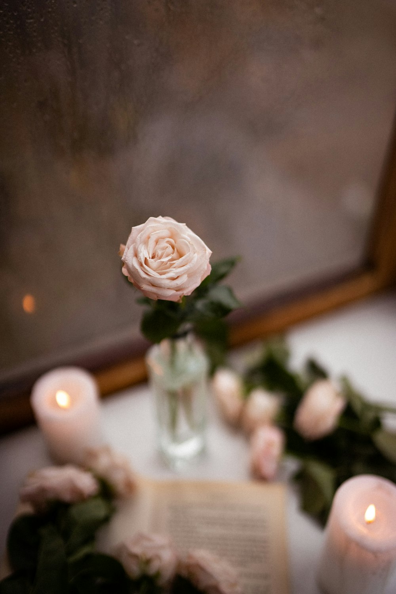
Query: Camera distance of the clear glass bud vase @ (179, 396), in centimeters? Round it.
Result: about 68cm
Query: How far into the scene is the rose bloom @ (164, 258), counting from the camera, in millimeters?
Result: about 509mm
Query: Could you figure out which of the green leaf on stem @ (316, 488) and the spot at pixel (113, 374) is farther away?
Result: the spot at pixel (113, 374)
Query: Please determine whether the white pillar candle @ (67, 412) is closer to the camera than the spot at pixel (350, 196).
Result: yep
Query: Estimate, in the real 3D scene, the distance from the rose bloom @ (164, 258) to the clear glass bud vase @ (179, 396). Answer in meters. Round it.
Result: about 0.21m
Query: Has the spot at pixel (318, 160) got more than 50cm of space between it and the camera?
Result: yep
